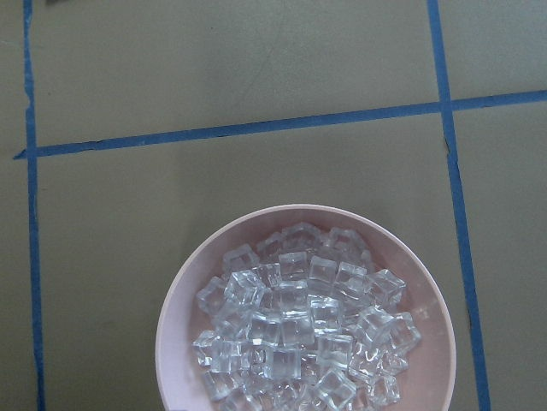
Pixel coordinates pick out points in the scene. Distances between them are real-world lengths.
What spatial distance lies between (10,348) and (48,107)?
238mm

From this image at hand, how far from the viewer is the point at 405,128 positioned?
0.372 metres

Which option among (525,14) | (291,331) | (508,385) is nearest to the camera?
(291,331)

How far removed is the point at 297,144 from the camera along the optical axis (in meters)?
0.377

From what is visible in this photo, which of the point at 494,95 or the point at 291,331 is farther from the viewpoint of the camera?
the point at 494,95

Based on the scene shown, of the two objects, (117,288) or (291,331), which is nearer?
(291,331)

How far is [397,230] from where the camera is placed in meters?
0.366

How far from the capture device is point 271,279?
0.316 m

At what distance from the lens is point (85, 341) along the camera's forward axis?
14.80 inches

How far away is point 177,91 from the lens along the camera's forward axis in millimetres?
390

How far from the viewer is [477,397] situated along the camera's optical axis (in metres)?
0.348

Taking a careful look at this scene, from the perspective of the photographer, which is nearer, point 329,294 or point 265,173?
point 329,294

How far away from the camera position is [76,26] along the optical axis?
402 millimetres

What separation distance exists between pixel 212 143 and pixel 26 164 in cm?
18.8

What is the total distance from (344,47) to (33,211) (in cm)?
34.5

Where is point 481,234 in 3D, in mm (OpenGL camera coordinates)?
(188, -27, -360)

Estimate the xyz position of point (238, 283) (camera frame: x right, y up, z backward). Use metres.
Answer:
(-0.029, -0.063, -0.311)

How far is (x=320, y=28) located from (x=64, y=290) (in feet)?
1.165

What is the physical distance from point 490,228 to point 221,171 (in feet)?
0.832

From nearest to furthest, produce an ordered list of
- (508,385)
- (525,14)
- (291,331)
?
(291,331)
(508,385)
(525,14)

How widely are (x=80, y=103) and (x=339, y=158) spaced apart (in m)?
0.263

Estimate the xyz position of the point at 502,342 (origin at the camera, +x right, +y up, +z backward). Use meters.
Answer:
(0.203, -0.123, -0.351)

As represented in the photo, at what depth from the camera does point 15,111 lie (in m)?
0.399
